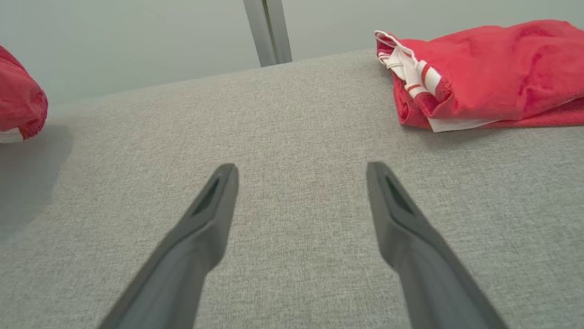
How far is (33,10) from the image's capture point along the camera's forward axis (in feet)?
2.128

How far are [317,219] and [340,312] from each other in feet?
0.194

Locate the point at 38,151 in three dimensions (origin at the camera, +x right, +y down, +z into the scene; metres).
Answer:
(-0.276, -0.014, 0.344)

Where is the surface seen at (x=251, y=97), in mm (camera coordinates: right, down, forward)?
(-45, -73, 352)

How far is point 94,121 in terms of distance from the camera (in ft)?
1.239

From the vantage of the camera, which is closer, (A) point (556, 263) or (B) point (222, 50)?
(A) point (556, 263)

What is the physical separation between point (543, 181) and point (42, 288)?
0.331 meters

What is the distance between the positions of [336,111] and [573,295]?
20.5 cm

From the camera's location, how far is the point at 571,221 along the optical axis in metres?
0.183

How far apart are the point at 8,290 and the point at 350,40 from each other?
0.683 meters

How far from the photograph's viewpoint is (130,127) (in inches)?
13.53

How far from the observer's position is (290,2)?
648mm

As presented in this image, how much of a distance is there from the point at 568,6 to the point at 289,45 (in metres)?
0.596

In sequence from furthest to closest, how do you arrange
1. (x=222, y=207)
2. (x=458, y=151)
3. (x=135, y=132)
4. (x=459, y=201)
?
(x=135, y=132) > (x=458, y=151) > (x=459, y=201) > (x=222, y=207)

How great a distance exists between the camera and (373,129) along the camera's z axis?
0.882ft

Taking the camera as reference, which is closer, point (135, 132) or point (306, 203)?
point (306, 203)

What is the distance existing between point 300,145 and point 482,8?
630mm

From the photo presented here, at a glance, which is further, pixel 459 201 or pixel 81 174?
pixel 81 174

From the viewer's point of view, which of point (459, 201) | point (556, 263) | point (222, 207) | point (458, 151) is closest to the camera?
point (222, 207)

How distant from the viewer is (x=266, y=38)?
0.696 m

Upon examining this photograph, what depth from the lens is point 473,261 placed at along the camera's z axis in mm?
177

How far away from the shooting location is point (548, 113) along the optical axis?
0.238 metres

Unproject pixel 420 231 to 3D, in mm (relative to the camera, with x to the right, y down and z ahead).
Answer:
(31, 16, 79)
